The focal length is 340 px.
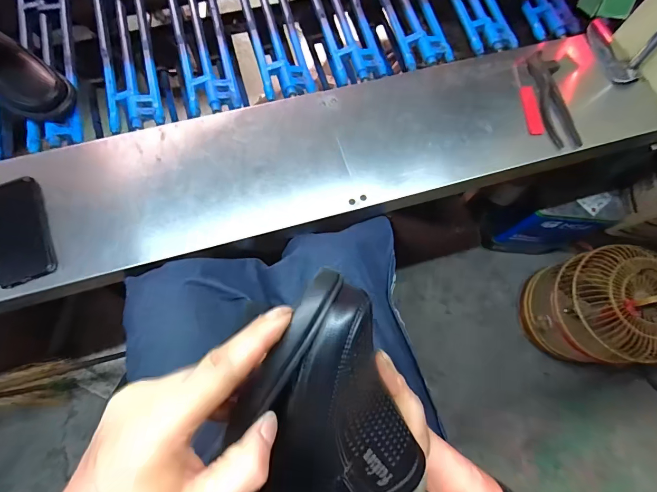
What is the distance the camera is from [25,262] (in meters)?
0.503

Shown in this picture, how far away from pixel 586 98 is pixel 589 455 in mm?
1179

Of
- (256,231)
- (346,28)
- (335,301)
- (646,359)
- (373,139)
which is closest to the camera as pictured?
(335,301)

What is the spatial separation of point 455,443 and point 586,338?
56.3 cm

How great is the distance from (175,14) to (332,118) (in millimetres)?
439

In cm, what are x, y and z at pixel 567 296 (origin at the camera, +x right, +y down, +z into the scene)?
(77.8, 16.3, 111.4)

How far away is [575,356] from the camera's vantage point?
108.5 centimetres

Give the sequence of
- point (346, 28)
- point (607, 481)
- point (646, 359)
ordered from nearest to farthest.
point (346, 28) → point (646, 359) → point (607, 481)

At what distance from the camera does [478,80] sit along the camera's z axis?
640mm

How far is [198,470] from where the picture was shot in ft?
0.532

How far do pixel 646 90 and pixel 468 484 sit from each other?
0.784m

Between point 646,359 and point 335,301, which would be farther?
point 646,359

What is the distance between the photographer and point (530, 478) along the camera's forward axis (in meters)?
1.114

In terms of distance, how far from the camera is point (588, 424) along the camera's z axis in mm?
1180

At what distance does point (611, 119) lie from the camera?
28.27 inches

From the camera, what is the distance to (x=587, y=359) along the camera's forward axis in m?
1.064

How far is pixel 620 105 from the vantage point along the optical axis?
0.698 metres

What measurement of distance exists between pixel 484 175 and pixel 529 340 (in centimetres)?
97.3

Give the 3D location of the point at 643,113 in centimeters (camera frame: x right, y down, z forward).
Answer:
(60.9, -25.6, 67.1)

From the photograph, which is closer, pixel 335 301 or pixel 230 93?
pixel 335 301

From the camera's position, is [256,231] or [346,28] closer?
[256,231]

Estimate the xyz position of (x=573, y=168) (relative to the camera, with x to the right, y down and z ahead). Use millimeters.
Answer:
(690, -218, 974)

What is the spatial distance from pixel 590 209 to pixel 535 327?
0.445m
